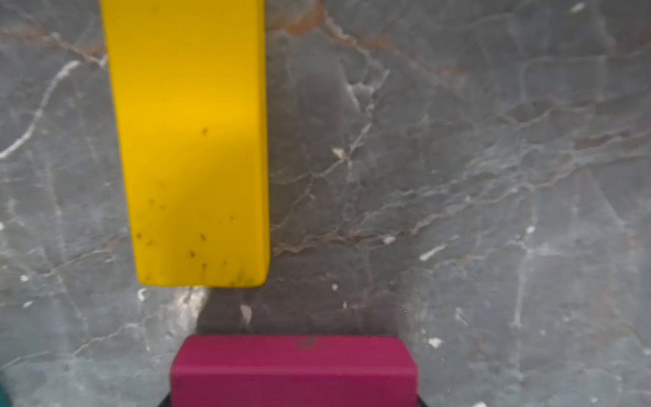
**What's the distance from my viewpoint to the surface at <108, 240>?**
about 0.082 metres

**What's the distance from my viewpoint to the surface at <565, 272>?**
about 0.091 metres

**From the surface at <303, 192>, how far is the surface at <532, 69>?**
about 0.060 metres

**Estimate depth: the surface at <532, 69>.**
about 0.080 metres

